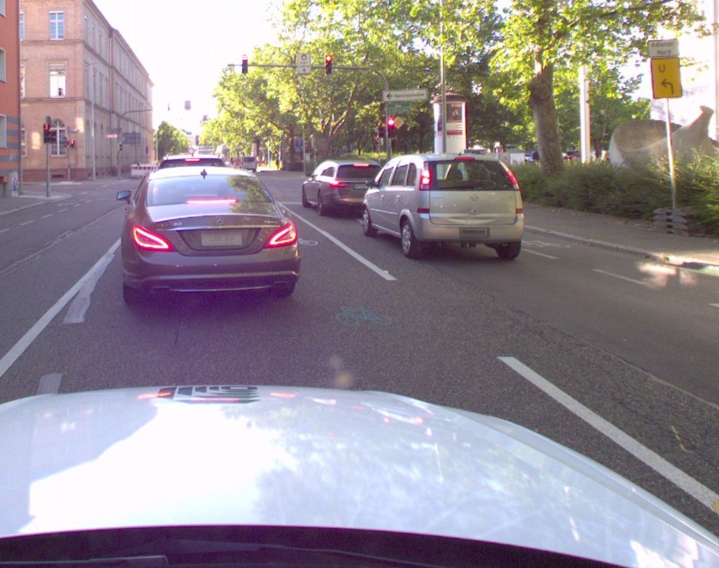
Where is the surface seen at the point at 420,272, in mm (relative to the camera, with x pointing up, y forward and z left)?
(184, 8620, -696)

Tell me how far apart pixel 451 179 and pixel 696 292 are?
3.34 metres

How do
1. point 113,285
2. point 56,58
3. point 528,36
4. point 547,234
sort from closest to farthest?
point 113,285 < point 547,234 < point 528,36 < point 56,58

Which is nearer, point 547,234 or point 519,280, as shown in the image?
point 519,280

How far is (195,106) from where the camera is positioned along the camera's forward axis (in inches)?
1753

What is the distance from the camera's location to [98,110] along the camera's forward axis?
44927mm

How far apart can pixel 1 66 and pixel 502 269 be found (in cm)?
2220

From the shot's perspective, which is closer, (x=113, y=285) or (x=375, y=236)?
(x=113, y=285)

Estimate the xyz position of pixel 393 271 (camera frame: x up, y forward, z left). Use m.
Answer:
(0.18, 8.58, -0.36)

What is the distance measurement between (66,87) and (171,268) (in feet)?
133

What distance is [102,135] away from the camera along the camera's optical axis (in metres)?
47.7

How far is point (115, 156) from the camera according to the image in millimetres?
51903

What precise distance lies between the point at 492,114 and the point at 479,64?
224 inches

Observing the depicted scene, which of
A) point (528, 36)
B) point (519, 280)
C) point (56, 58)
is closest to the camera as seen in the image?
point (519, 280)

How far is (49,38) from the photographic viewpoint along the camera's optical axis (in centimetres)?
3787

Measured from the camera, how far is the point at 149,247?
18.1ft

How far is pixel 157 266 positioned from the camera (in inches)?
216

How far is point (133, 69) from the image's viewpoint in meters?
64.9

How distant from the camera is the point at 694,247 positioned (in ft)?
36.6

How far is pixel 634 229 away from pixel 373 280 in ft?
24.7

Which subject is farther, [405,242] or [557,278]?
[405,242]

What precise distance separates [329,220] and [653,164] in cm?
664

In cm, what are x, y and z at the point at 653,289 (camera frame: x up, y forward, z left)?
(4, 825, -317)
